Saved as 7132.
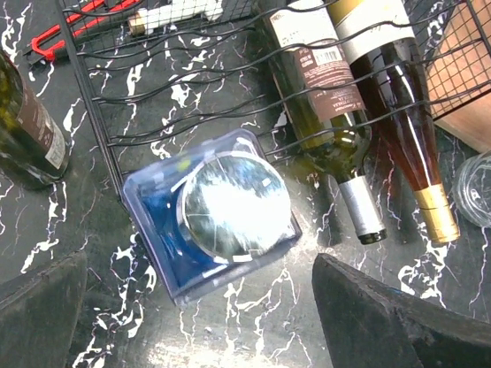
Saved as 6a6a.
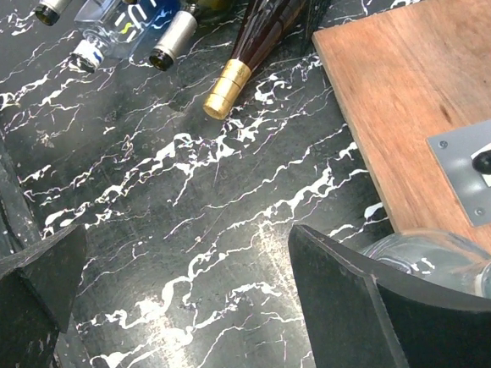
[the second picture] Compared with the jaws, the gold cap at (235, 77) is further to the right in the image.
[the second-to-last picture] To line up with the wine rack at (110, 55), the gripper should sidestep left.
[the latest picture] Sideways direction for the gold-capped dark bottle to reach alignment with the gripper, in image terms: left.
